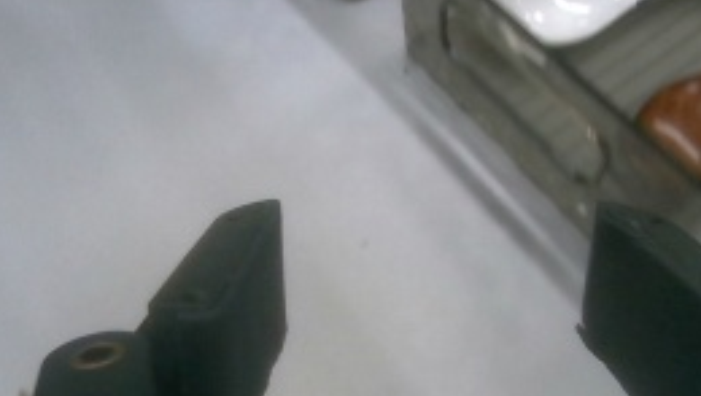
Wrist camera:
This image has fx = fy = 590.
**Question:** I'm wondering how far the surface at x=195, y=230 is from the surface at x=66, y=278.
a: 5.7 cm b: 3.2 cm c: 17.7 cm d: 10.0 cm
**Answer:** a

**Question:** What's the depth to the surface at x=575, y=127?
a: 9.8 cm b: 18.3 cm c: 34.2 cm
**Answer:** b

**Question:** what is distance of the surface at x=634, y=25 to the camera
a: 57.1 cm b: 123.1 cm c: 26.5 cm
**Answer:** c

